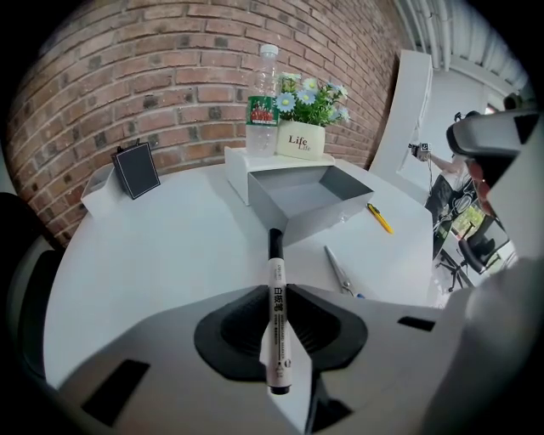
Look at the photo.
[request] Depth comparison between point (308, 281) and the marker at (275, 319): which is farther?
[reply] point (308, 281)
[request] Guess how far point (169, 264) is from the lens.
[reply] 5.2 inches
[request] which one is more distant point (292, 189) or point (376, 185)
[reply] point (376, 185)
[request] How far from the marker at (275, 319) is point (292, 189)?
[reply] 9.8 inches
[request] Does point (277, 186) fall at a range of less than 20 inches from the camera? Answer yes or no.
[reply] yes
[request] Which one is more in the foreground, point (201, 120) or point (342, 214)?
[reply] point (342, 214)
